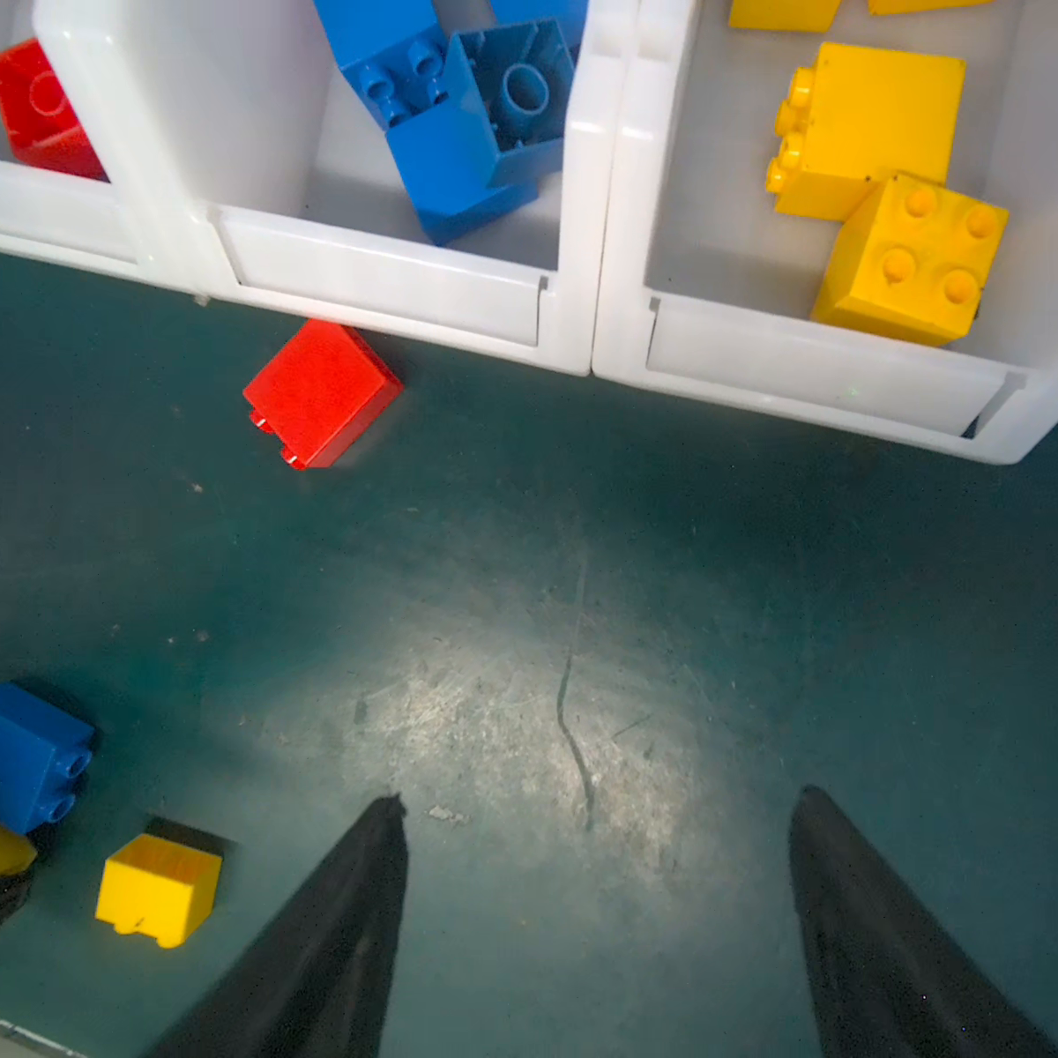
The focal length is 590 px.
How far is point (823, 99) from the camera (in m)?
0.163
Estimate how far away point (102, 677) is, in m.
0.214
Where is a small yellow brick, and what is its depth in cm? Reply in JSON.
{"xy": [160, 875], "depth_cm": 19.8}
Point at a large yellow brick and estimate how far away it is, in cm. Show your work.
Pixel: (866, 122)
Edge pixels: (776, 120), (951, 149)
Size in the image = √((951 − 776)² + (149 − 120)²) = 177 px
Physical size ≈ 4.9 cm
Distance from the camera = focal length × physical size ÷ size in the image = 590 × 4.9 ÷ 177 = 16.3 cm
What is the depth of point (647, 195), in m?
0.130
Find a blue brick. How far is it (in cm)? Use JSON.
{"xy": [13, 758], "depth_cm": 20.2}
